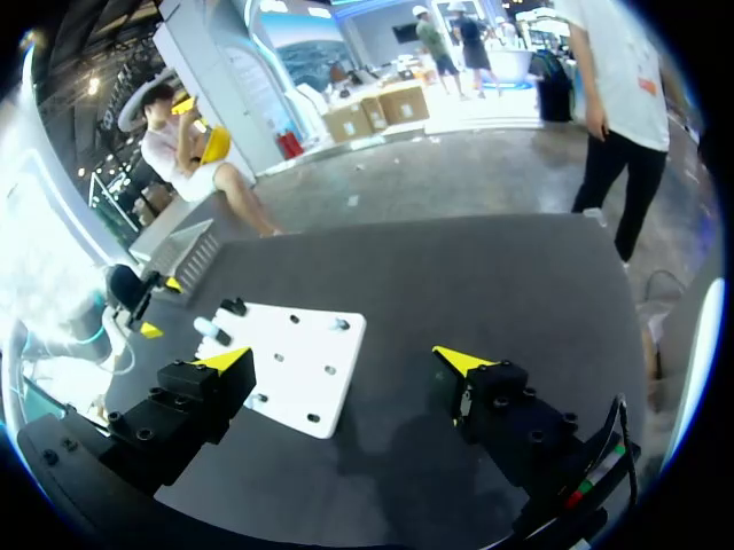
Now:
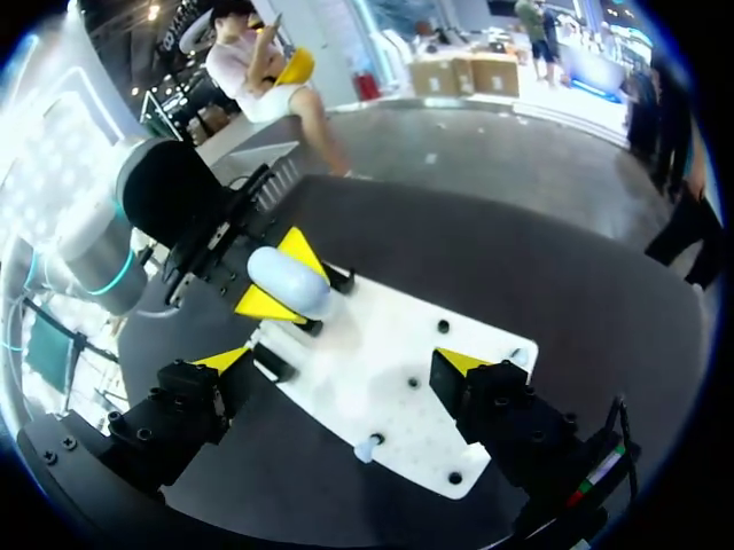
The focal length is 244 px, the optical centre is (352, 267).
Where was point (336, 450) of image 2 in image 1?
[247, 418]
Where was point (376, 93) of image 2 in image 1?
[299, 149]
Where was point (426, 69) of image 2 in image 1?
[340, 115]
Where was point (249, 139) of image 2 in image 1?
[186, 217]
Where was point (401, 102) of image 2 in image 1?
[323, 153]
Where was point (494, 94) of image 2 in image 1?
[406, 122]
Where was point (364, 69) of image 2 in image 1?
[285, 128]
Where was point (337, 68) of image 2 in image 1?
[260, 132]
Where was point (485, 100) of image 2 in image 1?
[398, 130]
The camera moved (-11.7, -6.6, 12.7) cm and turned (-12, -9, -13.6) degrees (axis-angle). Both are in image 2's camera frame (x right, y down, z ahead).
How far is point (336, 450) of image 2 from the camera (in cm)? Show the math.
Same point in image 1: (247, 418)
Lens distortion: too large to triangulate
Estimated depth ≈ 18.3 cm
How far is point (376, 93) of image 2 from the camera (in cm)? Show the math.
Same point in image 1: (299, 149)
Lens distortion: too large to triangulate
Estimated depth ≈ 270.6 cm
